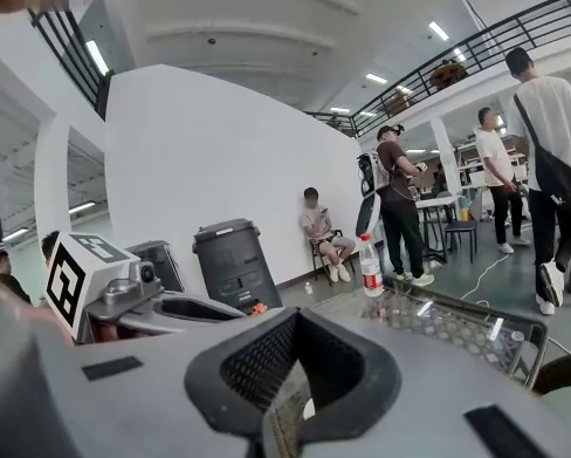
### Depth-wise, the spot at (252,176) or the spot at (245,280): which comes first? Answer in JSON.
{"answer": "spot at (245,280)"}

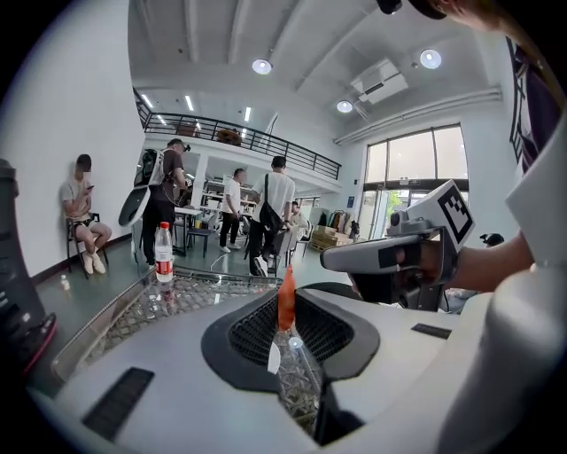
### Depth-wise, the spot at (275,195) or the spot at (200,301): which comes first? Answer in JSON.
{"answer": "spot at (200,301)"}

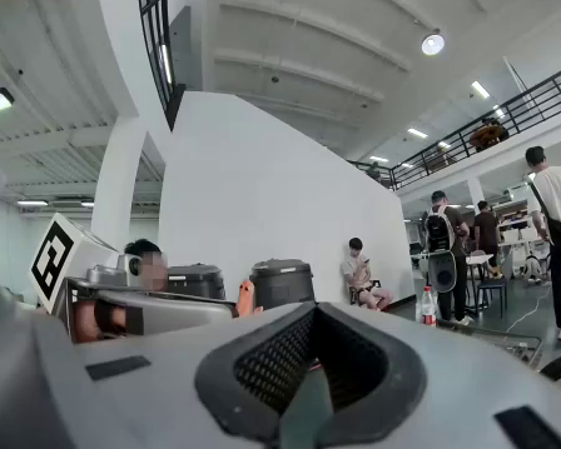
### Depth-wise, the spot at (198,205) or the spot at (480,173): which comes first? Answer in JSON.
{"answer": "spot at (198,205)"}

